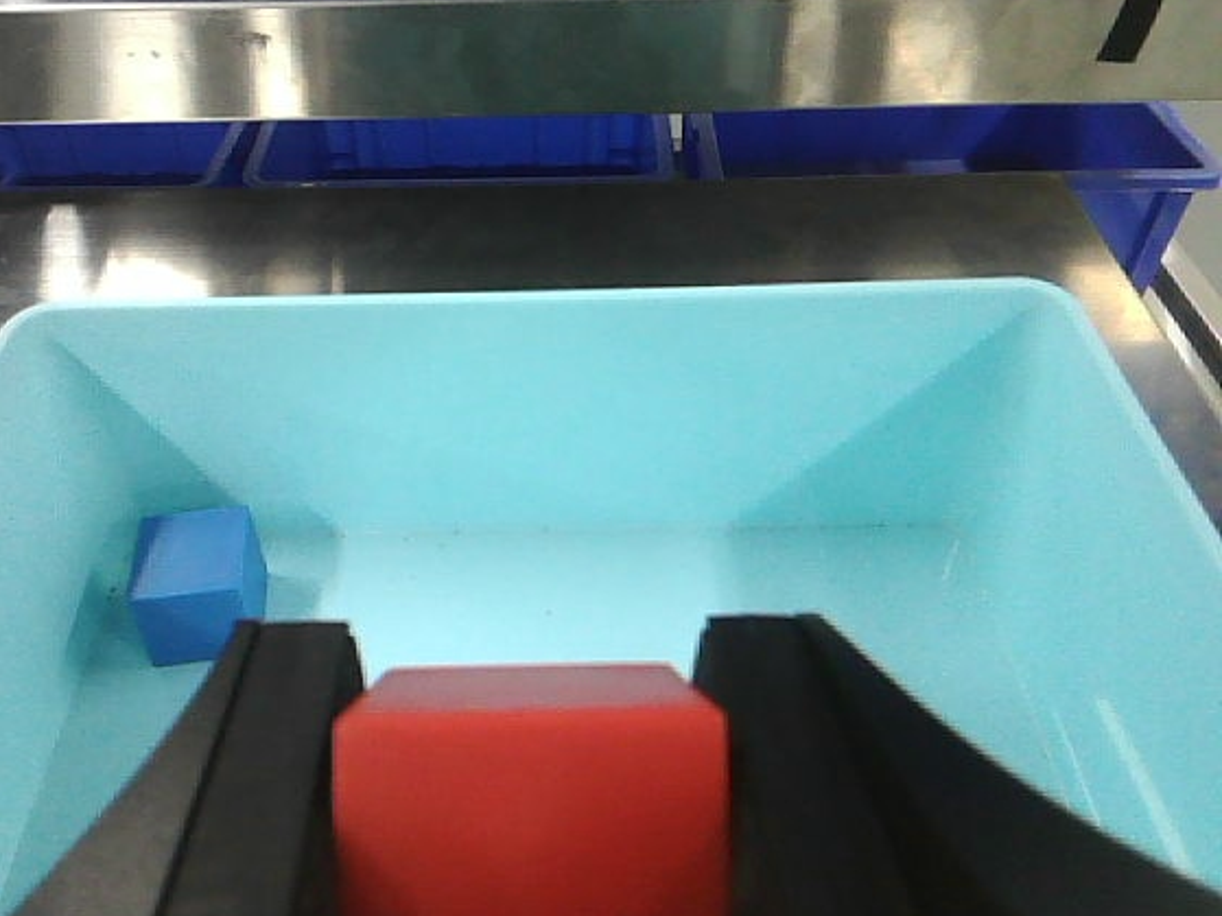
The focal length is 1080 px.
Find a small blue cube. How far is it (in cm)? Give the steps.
Position in the image: (197, 584)
Edge pixels: (187, 513), (205, 660)
Size in the image = sqrt((205 - 187)^2 + (660 - 513)^2) = 148 px
True size ≈ 4.7 cm
Depth = focal length * true size / size in the image = 1080 * 4.7 / 148 = 34.3 cm
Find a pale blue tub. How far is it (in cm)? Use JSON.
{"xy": [545, 377], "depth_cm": 34.5}
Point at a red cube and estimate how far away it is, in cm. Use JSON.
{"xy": [534, 814], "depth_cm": 8.8}
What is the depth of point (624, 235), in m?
0.524
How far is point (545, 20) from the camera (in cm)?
49.8
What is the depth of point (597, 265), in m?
0.506
